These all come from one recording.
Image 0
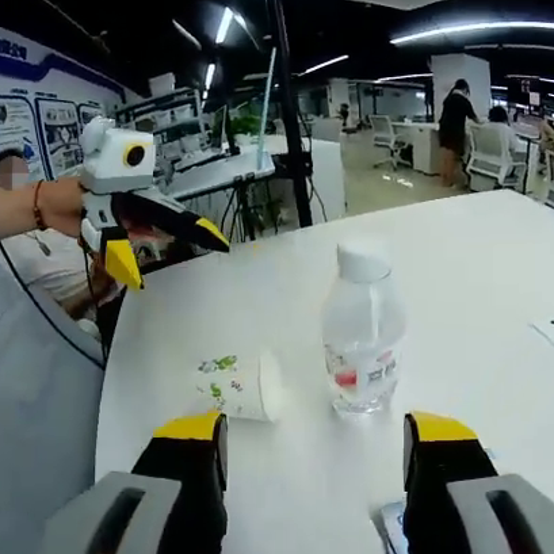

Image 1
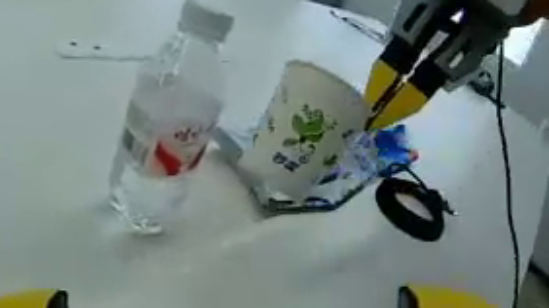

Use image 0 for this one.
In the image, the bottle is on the right.
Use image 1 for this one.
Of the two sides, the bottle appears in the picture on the left.
